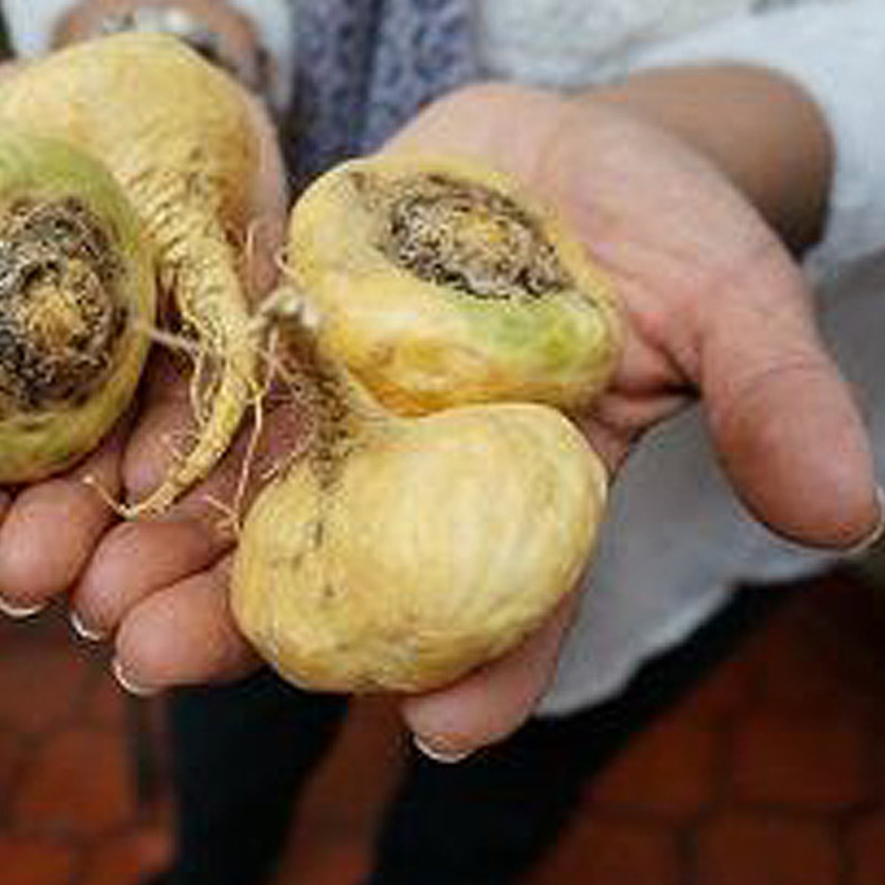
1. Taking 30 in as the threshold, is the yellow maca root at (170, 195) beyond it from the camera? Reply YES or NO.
NO
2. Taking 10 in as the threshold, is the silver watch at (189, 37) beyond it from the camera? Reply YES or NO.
YES
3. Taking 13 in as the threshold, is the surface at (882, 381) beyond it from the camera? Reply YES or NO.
YES
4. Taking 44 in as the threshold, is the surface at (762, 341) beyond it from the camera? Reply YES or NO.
NO
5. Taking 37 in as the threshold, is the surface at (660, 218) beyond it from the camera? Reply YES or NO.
NO
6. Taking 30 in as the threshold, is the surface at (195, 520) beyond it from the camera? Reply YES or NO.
NO
